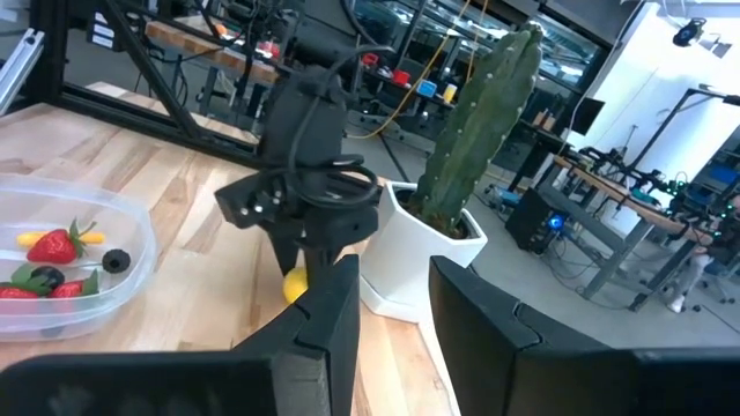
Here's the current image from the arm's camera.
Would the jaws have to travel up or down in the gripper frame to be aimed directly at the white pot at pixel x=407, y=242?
Down

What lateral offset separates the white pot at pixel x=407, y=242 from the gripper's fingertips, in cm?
3.4 cm right

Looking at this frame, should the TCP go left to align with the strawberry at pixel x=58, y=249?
Yes

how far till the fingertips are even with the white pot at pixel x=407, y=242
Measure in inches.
About 11.7 in

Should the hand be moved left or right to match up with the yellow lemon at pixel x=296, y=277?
Left

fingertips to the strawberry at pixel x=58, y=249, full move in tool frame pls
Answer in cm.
28.0 cm left, 9.3 cm down, 19.4 cm forward

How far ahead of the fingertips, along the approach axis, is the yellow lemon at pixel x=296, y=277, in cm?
About 24.7 cm

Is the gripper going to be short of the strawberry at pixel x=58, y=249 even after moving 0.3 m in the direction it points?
No

